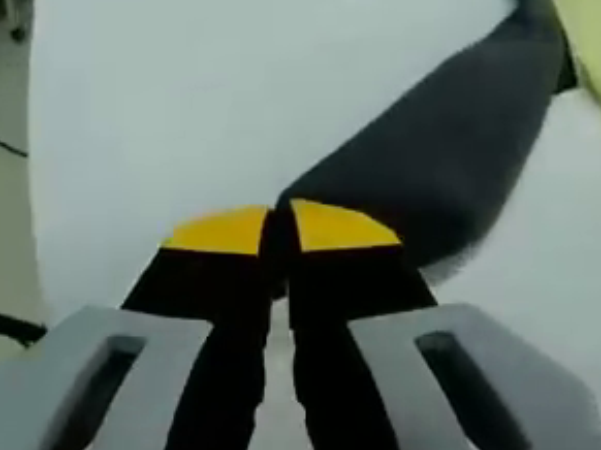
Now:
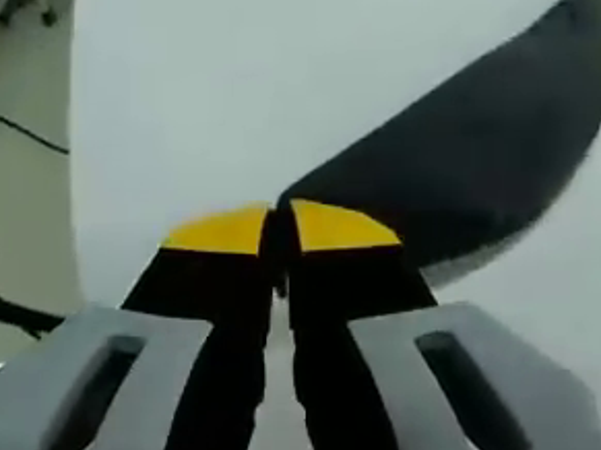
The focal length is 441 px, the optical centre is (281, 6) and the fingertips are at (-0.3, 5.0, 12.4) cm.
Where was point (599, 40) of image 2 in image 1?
[545, 34]
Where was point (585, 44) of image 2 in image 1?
[534, 38]
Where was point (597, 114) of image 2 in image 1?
[542, 109]
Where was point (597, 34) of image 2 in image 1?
[543, 27]
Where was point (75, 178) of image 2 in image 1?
[34, 180]
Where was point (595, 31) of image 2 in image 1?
[542, 25]
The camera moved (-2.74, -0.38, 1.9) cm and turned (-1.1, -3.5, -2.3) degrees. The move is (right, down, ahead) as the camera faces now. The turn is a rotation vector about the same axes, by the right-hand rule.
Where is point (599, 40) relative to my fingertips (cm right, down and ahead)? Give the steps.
Match in image 1: (545, 34)
Lens distortion: too large to triangulate
Depth ≈ 23.6 cm
Right of the camera ≈ 21.1 cm
Down from the camera ≈ 2.2 cm
Offset = (right, down, depth) - fingertips = (21.1, 2.2, 23.6) - (-0.3, 5.0, 12.4) = (21.4, -2.8, 11.2) cm
Is that point where the fingertips would close? no
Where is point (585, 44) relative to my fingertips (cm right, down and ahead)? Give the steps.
Match in image 1: (534, 38)
Lens distortion: too large to triangulate
Depth ≈ 23.0 cm
Right of the camera ≈ 19.3 cm
Down from the camera ≈ 2.4 cm
Offset = (right, down, depth) - fingertips = (19.3, 2.4, 23.0) - (-0.3, 5.0, 12.4) = (19.6, -2.6, 10.6) cm
Is that point where the fingertips would close? no
